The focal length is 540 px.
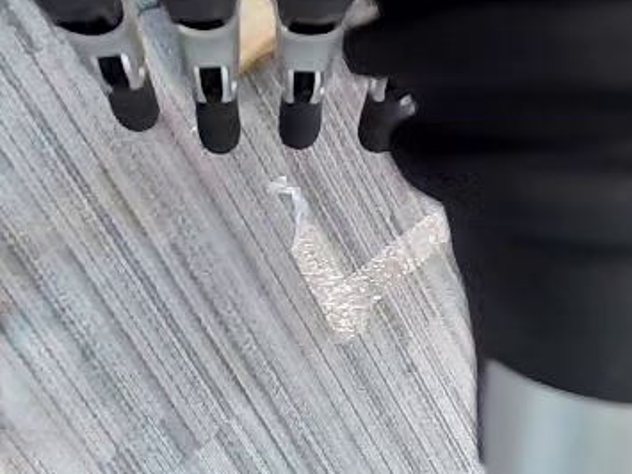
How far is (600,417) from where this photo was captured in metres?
0.07

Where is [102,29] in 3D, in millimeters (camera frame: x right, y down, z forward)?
(-55, -53, 132)

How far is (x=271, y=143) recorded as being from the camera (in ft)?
2.05

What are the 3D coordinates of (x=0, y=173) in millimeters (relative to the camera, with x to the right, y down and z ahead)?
(-287, -57, 467)

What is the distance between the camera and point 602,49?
0.173ft

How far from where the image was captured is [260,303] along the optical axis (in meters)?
0.60

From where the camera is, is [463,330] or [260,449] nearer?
[260,449]

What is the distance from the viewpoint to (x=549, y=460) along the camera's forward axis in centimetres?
8.1

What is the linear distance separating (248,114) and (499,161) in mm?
573

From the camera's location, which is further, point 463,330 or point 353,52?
point 463,330

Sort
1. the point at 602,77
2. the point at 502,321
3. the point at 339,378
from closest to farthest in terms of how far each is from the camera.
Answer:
the point at 602,77 → the point at 502,321 → the point at 339,378

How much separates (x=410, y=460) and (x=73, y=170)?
0.54 m

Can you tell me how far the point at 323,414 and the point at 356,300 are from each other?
14.1cm

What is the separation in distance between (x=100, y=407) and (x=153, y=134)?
275 mm

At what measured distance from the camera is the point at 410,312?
72.4 centimetres

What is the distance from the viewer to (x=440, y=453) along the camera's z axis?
28.92 inches

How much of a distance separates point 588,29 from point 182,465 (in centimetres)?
57.7

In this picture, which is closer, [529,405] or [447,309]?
[529,405]

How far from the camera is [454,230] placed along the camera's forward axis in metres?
0.08

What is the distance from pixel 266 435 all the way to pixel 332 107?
0.40 metres

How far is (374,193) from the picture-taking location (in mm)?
702

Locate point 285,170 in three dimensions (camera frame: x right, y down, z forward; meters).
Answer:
(-0.037, -0.079, 0.632)

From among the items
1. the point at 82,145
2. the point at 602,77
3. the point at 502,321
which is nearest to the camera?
the point at 602,77
